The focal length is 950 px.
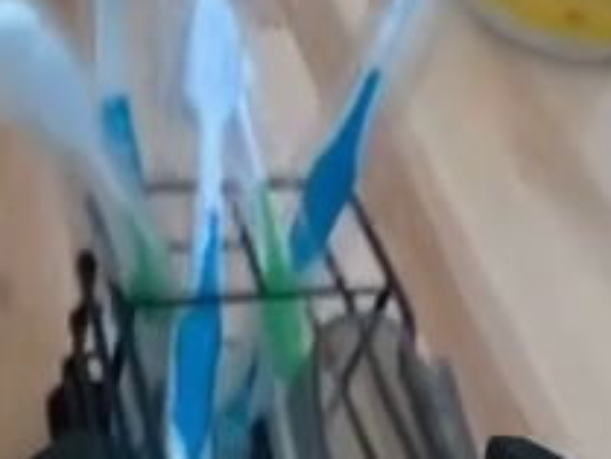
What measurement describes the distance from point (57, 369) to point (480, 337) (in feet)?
0.555

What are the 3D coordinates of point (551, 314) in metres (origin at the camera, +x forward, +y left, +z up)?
(0.406, -0.101, -0.036)

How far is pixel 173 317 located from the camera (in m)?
0.219

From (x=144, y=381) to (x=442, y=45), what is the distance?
376mm

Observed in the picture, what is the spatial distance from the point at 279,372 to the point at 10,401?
0.374 feet

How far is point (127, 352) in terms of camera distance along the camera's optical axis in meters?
0.214

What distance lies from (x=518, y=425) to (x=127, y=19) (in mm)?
222

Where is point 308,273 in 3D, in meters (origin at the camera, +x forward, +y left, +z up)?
(0.240, 0.000, -0.011)

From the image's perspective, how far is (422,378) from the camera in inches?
8.99

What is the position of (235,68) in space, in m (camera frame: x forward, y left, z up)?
(0.236, 0.018, 0.039)

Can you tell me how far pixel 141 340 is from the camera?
221 millimetres

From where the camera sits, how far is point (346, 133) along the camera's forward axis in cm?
24.2

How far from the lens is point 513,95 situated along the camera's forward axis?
52.7 centimetres

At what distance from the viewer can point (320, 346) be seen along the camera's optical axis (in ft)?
0.781

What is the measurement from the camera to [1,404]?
29.9 centimetres

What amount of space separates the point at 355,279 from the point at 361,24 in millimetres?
203

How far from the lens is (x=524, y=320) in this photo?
399 millimetres
